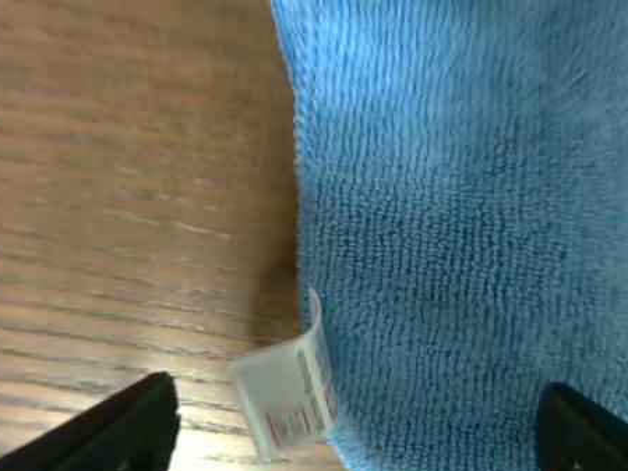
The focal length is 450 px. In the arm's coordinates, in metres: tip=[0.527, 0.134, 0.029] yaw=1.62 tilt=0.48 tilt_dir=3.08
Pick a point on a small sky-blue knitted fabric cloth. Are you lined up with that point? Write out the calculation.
Small sky-blue knitted fabric cloth: at (537, 134)
Where the gripper would land: (349, 382)
Offset right in the picture ≈ 0.052 m
Offset up in the picture ≈ 0.070 m
Picture right, in the arm's axes = (cos(yaw), sin(yaw)) = (cos(1.62), sin(1.62)) = (-0.049, 0.999)
Picture up, in the arm's axes = (-sin(yaw), cos(yaw)) = (-0.999, -0.049)
Move = offset right × picture right + offset up × picture up = 0.052 × (-0.049, 0.999) + 0.070 × (-0.999, -0.049) = (-0.072, 0.049) m
New position = tip + move = (0.527, 0.134) + (-0.072, 0.049) = (0.455, 0.183) m
Distance to move = √((-0.072)² + 0.049²) = 0.087 m
Lined up (within 0.02 m)? 0.087 ≥ 0.02, so no
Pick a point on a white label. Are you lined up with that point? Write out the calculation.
White label: at (283, 374)
Where the gripper would land: (349, 382)
Offset right in the picture ≈ -0.017 m
Offset up in the picture ≈ 0.006 m
Picture right, in the arm's axes = (cos(yaw), sin(yaw)) = (cos(1.62), sin(1.62)) = (-0.049, 0.999)
Picture up, in the arm's axes = (-sin(yaw), cos(yaw)) = (-0.999, -0.049)
Move = offset right × picture right + offset up × picture up = -0.017 × (-0.049, 0.999) + 0.006 × (-0.999, -0.049) = (-0.005, -0.017) m
New position = tip + move = (0.527, 0.134) + (-0.005, -0.017) = (0.522, 0.117) m
Distance to move = √((-0.005)² + (-0.017)²) = 0.018 m
Lined up (within 0.02 m)? 0.018 < 0.02, so yes
